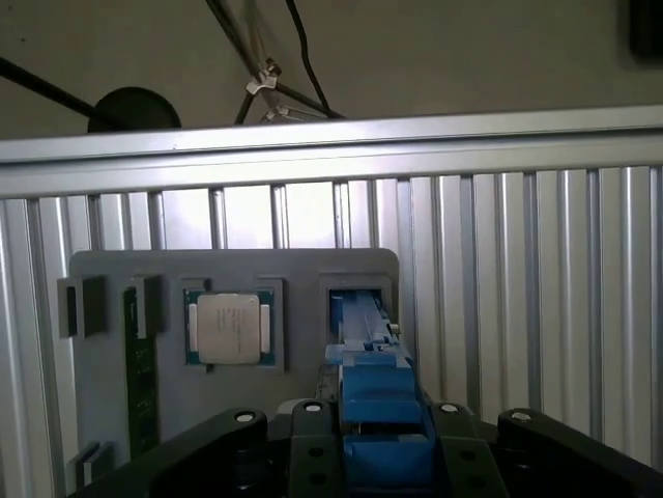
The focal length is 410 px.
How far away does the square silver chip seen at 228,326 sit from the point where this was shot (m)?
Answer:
0.242 m
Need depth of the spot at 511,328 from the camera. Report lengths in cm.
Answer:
26.4 cm
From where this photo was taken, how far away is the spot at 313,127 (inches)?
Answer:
10.3 in
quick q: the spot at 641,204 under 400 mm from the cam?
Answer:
yes
